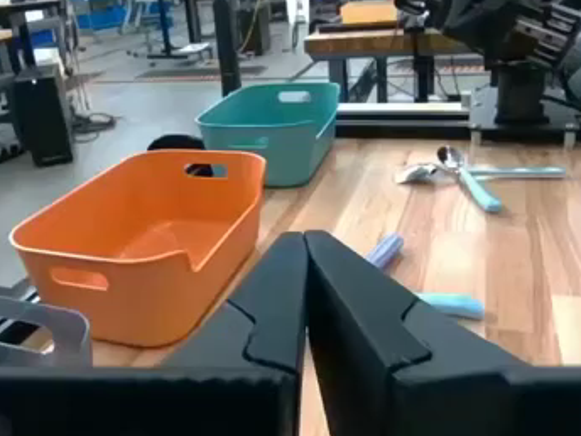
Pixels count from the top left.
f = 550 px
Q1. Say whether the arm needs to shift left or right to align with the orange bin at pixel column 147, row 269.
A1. Left

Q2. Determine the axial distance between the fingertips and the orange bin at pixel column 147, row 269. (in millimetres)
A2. Roughly 207 millimetres

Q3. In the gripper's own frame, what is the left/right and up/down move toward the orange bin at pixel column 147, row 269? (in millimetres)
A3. Left by 81 millimetres, down by 127 millimetres

